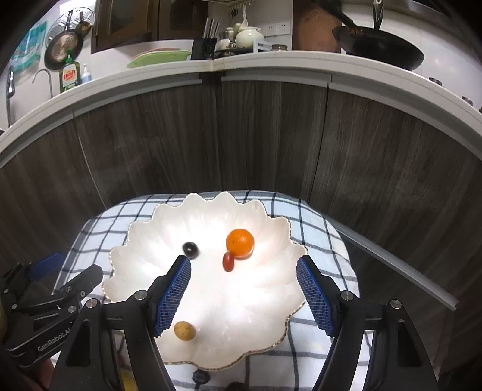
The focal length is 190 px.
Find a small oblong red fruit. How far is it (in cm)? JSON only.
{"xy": [228, 262], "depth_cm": 27.4}
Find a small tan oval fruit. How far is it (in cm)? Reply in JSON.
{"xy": [184, 330], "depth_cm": 18.3}
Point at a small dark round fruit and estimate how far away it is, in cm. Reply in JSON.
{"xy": [190, 250], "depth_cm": 28.7}
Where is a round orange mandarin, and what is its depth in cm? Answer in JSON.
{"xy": [239, 242], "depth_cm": 28.0}
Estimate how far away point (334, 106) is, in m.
0.30
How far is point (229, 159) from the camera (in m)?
0.64
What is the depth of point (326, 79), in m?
0.28
